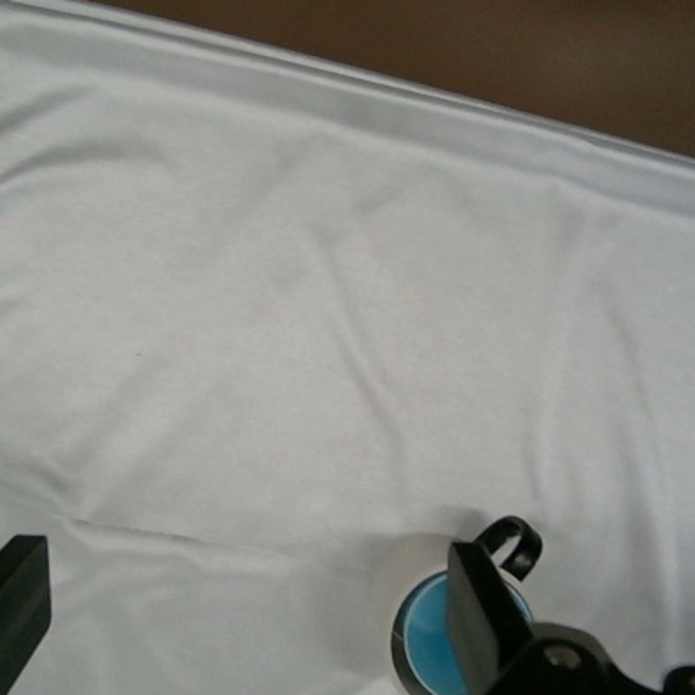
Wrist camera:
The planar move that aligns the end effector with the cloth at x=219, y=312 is 43 mm to the left and 36 mm up.
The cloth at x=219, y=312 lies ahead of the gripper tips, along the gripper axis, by 328 mm.
